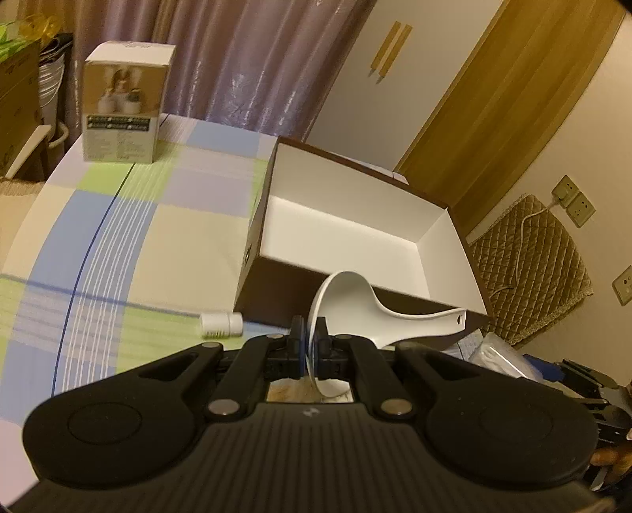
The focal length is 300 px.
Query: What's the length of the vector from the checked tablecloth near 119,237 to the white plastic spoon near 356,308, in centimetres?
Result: 32.1 cm
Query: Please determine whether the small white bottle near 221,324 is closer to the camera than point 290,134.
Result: yep
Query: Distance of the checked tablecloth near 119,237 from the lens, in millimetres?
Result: 330 mm
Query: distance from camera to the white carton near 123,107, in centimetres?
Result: 33.0 cm
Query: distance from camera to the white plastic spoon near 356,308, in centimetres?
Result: 18.8 cm
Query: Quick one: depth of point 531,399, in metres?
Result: 0.051 m
